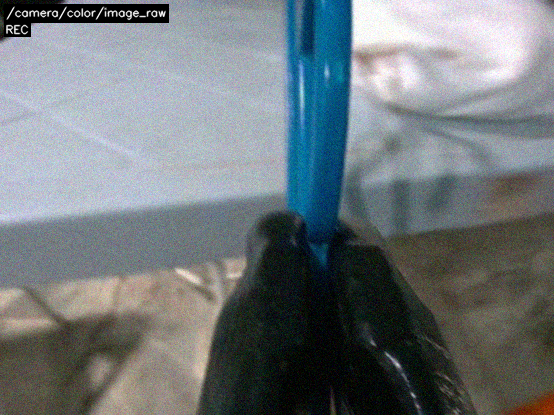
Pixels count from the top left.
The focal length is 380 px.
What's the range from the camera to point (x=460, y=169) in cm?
21.0
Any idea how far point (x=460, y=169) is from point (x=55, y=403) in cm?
99.8
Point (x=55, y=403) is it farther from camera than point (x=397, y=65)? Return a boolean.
True
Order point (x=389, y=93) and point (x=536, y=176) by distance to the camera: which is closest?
point (x=536, y=176)
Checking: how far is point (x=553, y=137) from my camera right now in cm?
21.8
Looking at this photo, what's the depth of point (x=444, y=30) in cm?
24.8
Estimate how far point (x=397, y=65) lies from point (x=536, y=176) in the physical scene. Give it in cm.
11.0
